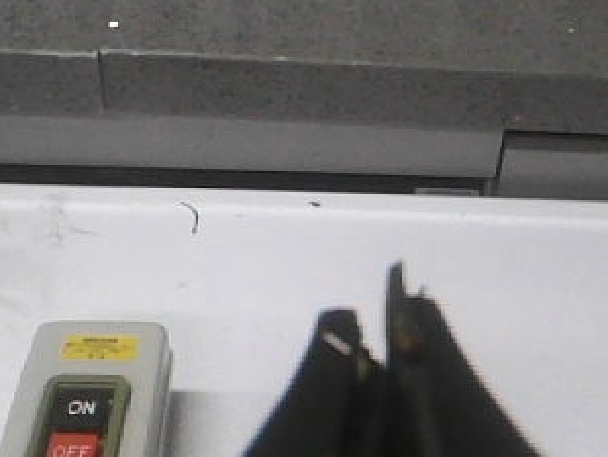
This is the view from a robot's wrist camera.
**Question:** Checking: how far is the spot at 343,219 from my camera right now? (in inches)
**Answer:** 22.6

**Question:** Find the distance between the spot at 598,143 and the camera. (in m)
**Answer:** 0.574

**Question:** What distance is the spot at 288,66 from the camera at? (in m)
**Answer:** 0.525

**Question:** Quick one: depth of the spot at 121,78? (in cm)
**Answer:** 53.2

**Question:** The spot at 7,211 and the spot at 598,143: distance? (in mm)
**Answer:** 336

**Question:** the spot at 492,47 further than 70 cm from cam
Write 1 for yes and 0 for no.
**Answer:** 0

